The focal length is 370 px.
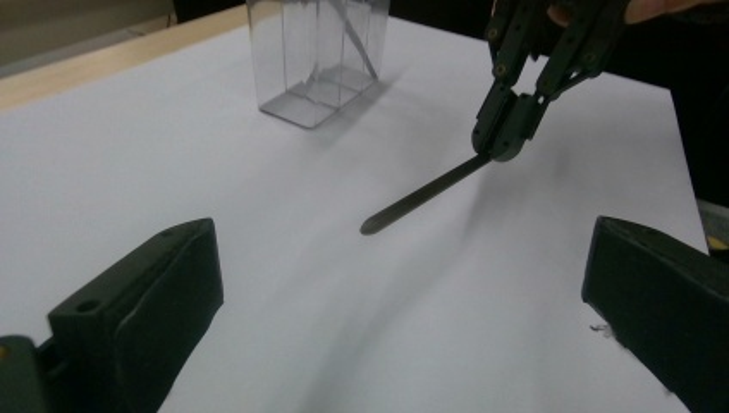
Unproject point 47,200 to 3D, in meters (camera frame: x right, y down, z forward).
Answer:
(-0.193, -0.004, 0.225)

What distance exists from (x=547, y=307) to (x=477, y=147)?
0.324 feet

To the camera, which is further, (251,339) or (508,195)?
(508,195)

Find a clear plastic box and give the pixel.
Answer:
(313, 52)

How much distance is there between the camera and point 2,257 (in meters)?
0.194

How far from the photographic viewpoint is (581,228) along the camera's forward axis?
25.7 cm

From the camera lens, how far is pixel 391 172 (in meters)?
0.279

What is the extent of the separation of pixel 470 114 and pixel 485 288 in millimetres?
199

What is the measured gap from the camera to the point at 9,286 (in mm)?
182

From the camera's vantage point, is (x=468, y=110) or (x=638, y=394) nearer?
(x=638, y=394)

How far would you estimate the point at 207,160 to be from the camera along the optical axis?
26.7 cm

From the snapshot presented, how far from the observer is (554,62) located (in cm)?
19.3

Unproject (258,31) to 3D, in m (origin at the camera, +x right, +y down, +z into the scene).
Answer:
(-0.078, -0.128, 0.271)

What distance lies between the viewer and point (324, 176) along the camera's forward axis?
0.880ft

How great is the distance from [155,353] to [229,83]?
33.2 centimetres

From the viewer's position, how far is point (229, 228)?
0.737 ft

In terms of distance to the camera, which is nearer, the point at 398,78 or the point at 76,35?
the point at 398,78

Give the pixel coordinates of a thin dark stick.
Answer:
(422, 197)
